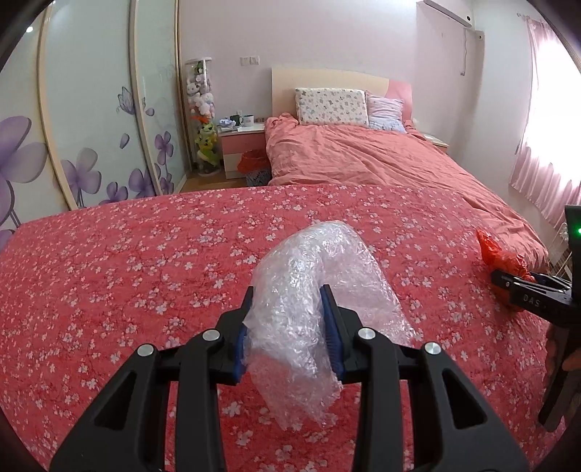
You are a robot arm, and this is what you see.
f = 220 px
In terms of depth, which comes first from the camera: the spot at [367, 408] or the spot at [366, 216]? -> spot at [367, 408]
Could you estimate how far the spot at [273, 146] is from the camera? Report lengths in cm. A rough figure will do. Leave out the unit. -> 145
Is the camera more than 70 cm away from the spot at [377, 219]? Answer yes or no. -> no
